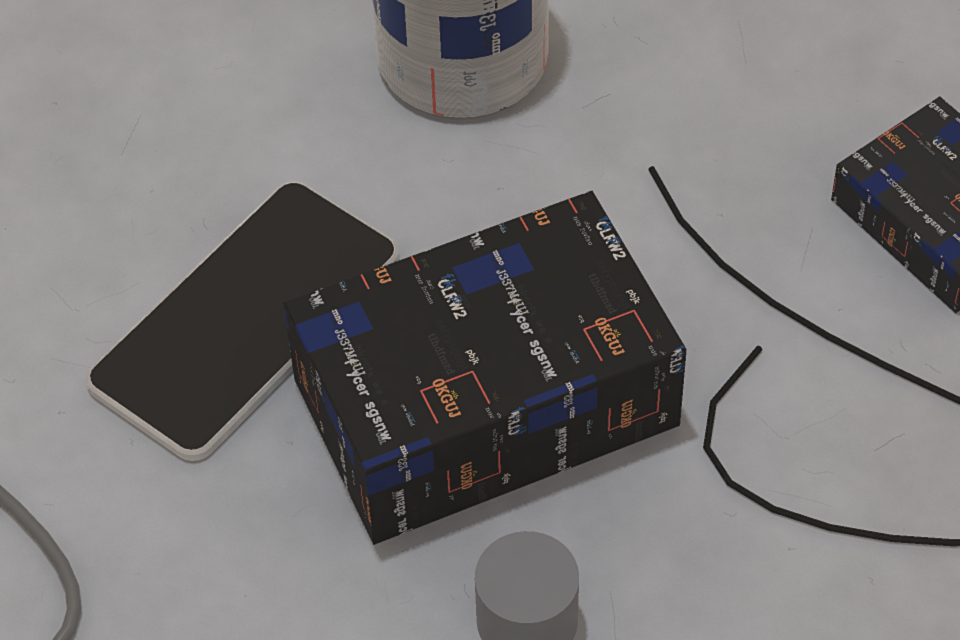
Distance of the phone at 233,321 relative to the cylinder at 527,589? Tell me briefly.
Roughly 0.216 m.
I want to know how far point 500,410 is from the camera. Tell me briefly.
1.085 m.
What is the true 3D distance from the box at 485,365 to point 922,73? Tell me briefly.
About 0.320 m, straight-line.
